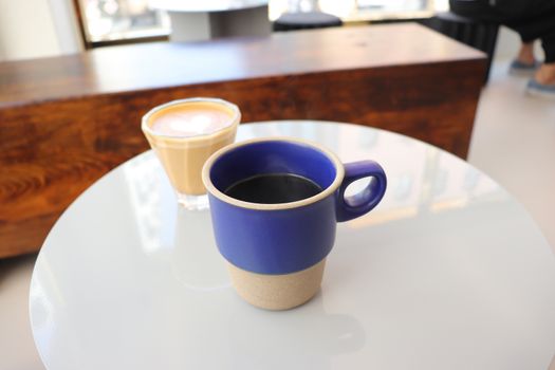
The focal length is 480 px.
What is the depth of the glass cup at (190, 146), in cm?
53.8
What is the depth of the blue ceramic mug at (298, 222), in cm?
37.7
